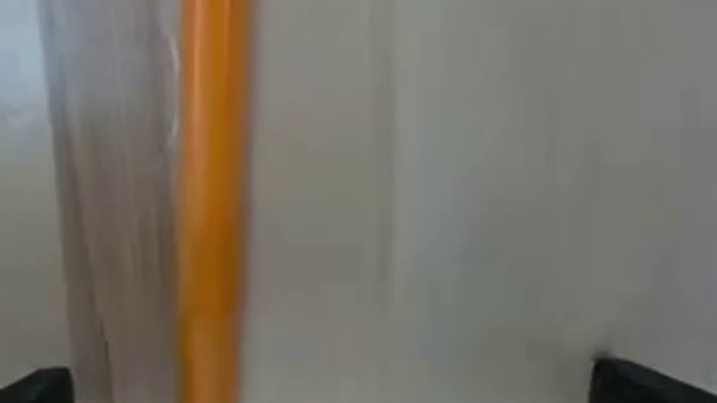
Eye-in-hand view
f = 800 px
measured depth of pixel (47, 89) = 9.5 cm.
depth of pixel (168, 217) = 10.0 cm.
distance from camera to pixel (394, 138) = 10.0 cm.
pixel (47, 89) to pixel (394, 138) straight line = 4.3 cm.
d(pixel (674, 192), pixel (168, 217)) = 6.3 cm.
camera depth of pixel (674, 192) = 10.5 cm.
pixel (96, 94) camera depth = 9.6 cm.
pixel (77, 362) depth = 10.4 cm.
